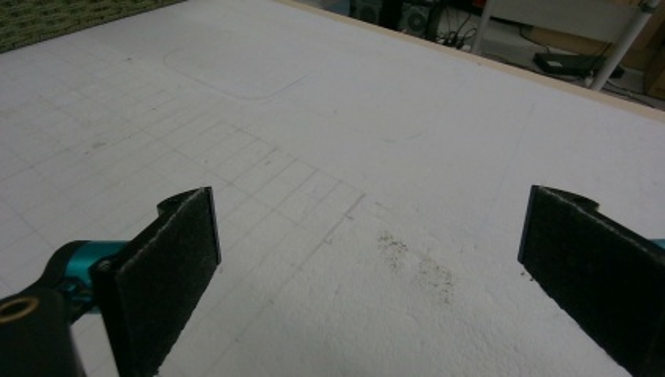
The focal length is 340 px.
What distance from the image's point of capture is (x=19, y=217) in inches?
7.91

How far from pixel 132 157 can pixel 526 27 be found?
2.72 m

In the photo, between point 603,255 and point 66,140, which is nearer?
point 603,255

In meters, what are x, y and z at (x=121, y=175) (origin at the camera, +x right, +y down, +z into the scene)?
(-0.143, -0.009, 0.230)

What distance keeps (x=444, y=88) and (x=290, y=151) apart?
0.599 feet

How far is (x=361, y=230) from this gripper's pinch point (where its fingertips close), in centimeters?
9.9

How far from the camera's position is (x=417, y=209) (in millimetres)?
224

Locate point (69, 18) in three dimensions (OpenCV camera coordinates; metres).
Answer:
(-0.291, -0.188, 0.376)

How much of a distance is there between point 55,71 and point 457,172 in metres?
0.38

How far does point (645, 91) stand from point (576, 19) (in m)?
0.68

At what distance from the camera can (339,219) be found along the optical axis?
0.21m

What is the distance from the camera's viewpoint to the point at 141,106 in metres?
0.29

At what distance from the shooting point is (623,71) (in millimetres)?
1903

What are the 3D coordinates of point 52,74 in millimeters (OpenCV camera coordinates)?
(-263, -107, 319)

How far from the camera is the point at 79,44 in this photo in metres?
0.36

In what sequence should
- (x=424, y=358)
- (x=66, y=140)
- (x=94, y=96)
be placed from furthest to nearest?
(x=94, y=96) → (x=66, y=140) → (x=424, y=358)

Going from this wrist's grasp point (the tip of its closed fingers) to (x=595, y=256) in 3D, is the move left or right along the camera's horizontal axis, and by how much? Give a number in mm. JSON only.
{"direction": "right", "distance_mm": 48}

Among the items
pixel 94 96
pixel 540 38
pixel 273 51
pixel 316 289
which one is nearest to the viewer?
pixel 316 289

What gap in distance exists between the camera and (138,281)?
0.06 meters

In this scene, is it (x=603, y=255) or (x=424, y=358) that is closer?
(x=603, y=255)

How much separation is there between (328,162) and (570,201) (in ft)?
0.60

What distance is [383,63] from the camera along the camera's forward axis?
1.232 ft

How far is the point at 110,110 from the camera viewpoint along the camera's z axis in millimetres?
283

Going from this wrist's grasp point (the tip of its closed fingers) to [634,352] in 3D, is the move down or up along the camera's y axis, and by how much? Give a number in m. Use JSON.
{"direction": "down", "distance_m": 0.024}

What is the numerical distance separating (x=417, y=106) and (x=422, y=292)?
0.625 ft

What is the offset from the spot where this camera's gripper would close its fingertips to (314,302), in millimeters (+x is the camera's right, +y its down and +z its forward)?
(-18, 52, 62)
